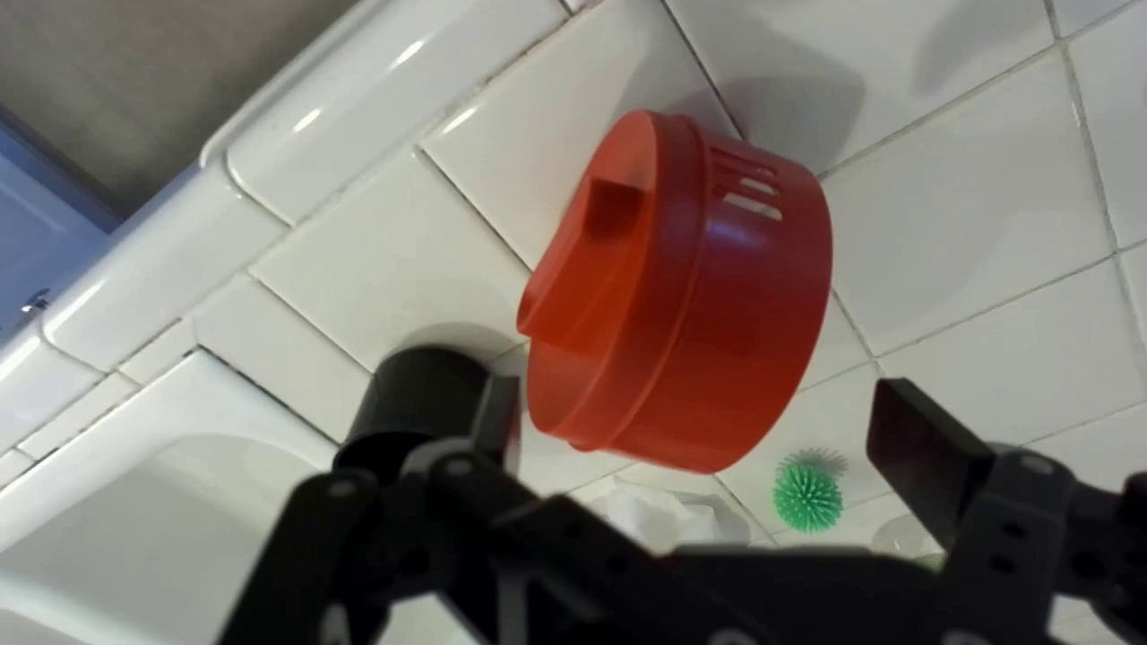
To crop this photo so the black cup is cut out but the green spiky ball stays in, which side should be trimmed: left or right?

left

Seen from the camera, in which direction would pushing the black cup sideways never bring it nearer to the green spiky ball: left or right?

left

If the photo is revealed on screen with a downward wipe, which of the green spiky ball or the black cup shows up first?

the black cup

